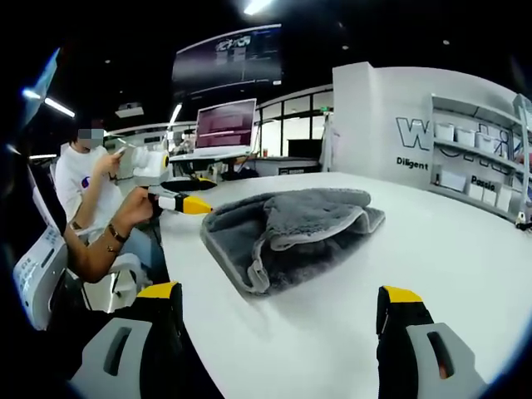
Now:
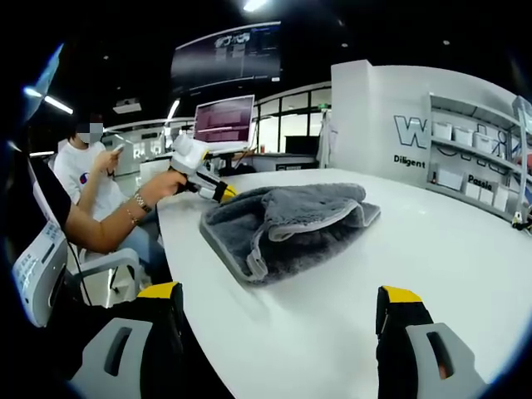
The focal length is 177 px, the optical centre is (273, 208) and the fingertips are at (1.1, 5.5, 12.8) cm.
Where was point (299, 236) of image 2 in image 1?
[303, 245]
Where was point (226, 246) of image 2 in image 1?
[227, 255]
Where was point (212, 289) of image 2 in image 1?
[213, 300]
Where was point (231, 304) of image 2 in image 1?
[232, 316]
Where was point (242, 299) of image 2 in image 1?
[243, 311]
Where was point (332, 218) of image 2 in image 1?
[337, 228]
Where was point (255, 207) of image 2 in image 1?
[257, 213]
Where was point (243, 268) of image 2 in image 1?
[244, 279]
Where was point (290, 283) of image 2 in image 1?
[293, 293]
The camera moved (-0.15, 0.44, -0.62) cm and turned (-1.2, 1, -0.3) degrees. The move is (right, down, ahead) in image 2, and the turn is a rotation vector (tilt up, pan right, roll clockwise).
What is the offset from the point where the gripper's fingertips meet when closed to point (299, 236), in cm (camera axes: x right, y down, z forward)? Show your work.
Match in image 1: (303, 245)
Lens distortion: small
With the camera's turn undone = (303, 245) rotated by (1.2, -1, 0.3) degrees = (300, 241)
Disparity in y = 241 - 236 = 5 px, too small to triangulate
Depth by eye ~ 24.6 cm
Right of the camera = (x - centre x) * depth / focal length = (299 - 273) * 24.6 / 177 = 3.6 cm
Down from the camera = (y - centre y) * depth / focal length = (236 - 208) * 24.6 / 177 = 3.9 cm
Offset = (right, down, depth) - fingertips = (3.6, 3.9, 24.6) - (1.1, 5.5, 12.8) = (2.5, -1.6, 11.8) cm
Between the fingers? no
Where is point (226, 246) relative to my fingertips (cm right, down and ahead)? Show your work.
Match in image 1: (227, 255)
Lens distortion: small
With the camera's turn undone = (227, 255) rotated by (1.2, -1, 0.3) degrees = (224, 251)
Disparity in y = 251 - 246 = 5 px, too small to triangulate
Depth by eye ~ 21.4 cm
Right of the camera ~ -6.0 cm
Down from the camera ~ 4.8 cm
Offset = (right, down, depth) - fingertips = (-6.0, 4.8, 21.4) - (1.1, 5.5, 12.8) = (-7.1, -0.7, 8.6) cm
Between the fingers? no
